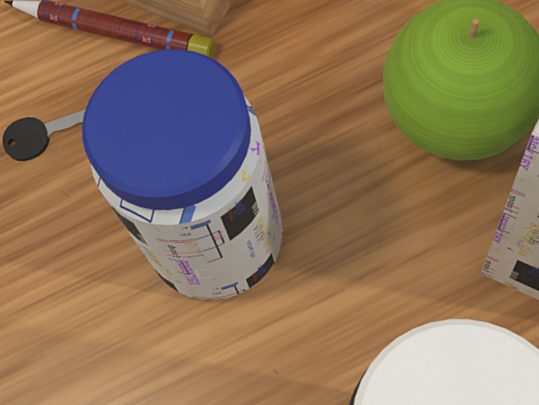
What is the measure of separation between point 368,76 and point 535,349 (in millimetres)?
227

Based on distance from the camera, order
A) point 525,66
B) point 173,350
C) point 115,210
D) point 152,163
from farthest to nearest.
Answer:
point 173,350, point 525,66, point 115,210, point 152,163

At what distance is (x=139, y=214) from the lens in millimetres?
302

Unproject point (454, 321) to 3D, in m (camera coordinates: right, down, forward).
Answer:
(0.048, 0.031, 0.226)

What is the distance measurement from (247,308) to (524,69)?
15.4 cm

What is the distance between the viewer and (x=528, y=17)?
0.43 metres

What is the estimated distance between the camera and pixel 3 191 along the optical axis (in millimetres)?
420

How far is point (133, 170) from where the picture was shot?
28.8 centimetres

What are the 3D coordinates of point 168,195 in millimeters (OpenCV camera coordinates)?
(-33, -2, 285)

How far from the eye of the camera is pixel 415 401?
21.8 cm

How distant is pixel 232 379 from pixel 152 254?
70mm

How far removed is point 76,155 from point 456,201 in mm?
183

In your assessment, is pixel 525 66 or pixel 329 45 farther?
pixel 329 45

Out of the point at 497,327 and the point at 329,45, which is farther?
the point at 329,45

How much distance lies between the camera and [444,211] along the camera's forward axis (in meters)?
0.39

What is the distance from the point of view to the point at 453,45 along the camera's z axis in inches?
13.81

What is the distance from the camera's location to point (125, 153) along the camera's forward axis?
0.29m

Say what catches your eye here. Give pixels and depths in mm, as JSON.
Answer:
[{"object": "marker", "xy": [115, 27], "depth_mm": 439}, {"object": "jar", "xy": [185, 171], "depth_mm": 286}]
